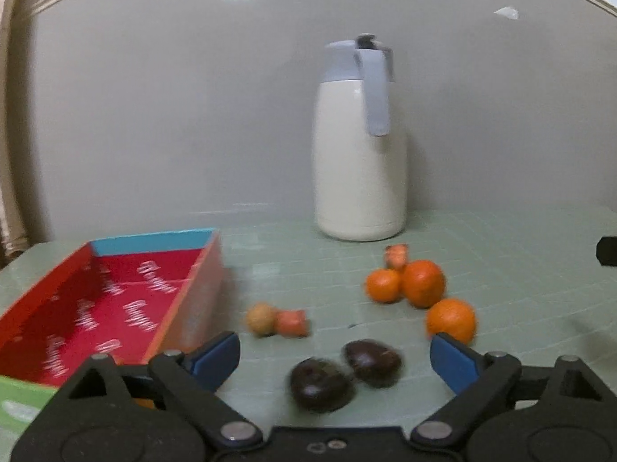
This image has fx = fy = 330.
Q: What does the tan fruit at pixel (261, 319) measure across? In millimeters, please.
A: Best guess: 25 millimeters.
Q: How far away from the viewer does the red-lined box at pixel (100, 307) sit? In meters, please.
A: 0.285 meters.
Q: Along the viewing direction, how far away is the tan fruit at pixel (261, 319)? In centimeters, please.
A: 25.1 centimeters from the camera.
